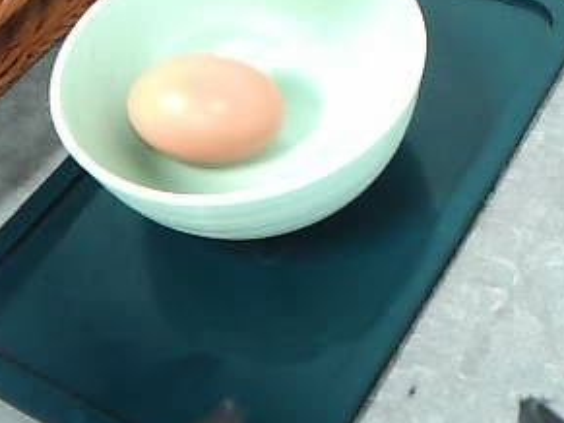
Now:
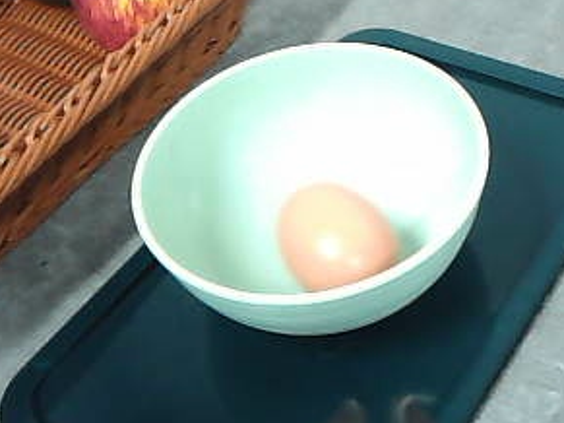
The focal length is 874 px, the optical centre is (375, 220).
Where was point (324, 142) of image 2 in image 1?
[257, 41]
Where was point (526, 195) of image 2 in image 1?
[467, 92]
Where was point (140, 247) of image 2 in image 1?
[66, 157]
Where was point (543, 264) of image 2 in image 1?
[485, 162]
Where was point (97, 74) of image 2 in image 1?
out of view
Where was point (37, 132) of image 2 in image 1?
out of view
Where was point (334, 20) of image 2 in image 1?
out of view
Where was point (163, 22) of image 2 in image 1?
out of view
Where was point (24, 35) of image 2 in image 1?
out of view
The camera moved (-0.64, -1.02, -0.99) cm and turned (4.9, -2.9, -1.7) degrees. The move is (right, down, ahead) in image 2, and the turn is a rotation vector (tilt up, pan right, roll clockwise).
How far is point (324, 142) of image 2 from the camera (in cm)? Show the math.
In image 1: (257, 41)
Lens distortion: small
Corrected for the turn = (257, 41) rotated by (-4.9, 2.9, 1.7) degrees = (307, 116)
Shift in y = 116 - 142 = -26 px
Pixels from centre = 116 - 220 = -104 px
Depth = (focal length * move down - pixels from centre * move ahead) / shift = (874 * (-1.02) - (-104) * (-0.99)) / (-26) = (-891.48 - 102.96) / (-26) = -994.44 / (-26) = 38.2 cm
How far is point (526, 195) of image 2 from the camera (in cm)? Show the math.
In image 1: (467, 92)
Lens distortion: small
Corrected for the turn = (467, 92) rotated by (-4.9, 2.9, 1.7) degrees = (514, 170)
Shift in y = 170 - 195 = -25 px
Pixels from centre = 170 - 220 = -50 px
Depth = (focal length * move down - pixels from centre * move ahead) / shift = (874 * (-1.02) - (-50) * (-0.99)) / (-25) = (-891.48 - 49.5) / (-25) = -940.98 / (-25) = 37.6 cm
